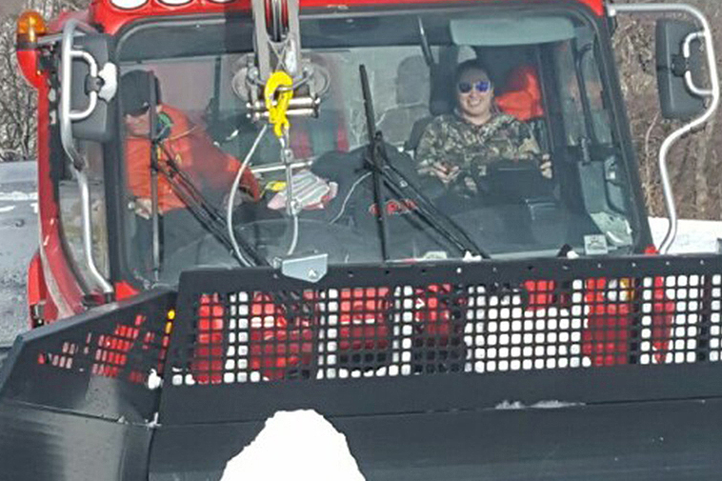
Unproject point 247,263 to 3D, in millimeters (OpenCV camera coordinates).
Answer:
(-305, 61, 4713)

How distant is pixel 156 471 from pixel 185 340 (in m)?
0.31

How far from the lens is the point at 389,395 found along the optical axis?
4.17 metres

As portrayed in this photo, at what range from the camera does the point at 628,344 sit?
429cm

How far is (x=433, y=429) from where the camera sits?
13.8 ft

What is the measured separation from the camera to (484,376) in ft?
13.8

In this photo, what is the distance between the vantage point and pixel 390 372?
4.17 m

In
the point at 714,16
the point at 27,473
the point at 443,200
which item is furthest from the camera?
the point at 714,16

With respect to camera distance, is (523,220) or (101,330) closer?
(101,330)

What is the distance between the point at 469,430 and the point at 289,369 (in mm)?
466

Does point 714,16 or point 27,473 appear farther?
point 714,16

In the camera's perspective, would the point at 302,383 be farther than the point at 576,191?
No

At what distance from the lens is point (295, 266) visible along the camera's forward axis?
12.9 feet

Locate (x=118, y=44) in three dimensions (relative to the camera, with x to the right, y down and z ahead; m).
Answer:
(-0.70, -0.57, 5.09)

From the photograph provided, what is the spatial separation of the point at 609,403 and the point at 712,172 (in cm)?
2475

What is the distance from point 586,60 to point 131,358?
1.91 m

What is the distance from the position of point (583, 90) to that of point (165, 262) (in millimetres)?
1372

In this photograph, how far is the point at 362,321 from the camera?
4.08m

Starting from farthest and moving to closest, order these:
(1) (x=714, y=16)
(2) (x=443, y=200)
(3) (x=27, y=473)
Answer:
(1) (x=714, y=16), (2) (x=443, y=200), (3) (x=27, y=473)

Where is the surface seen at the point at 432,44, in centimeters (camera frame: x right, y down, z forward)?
(21, -58, 520)

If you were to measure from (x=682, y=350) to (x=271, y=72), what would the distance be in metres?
1.40

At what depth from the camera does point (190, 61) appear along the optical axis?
5.08 meters

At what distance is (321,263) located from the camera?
3.95 m
